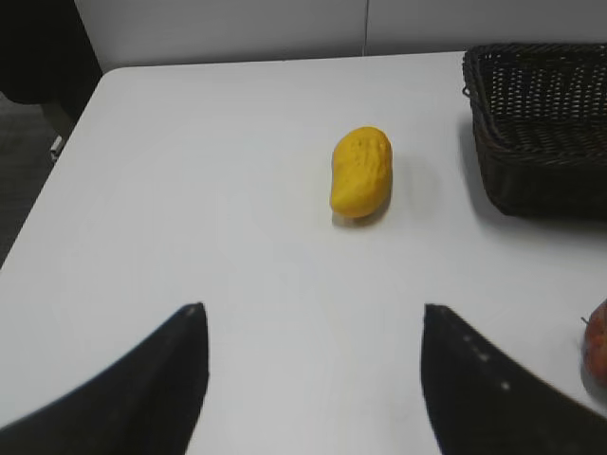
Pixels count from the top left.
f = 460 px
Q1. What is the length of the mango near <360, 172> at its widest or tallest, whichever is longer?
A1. roughly 100 mm

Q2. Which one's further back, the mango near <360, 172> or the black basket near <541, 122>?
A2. the black basket

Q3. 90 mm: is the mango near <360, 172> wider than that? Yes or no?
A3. no

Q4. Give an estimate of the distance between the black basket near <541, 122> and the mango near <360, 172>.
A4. roughly 245 mm

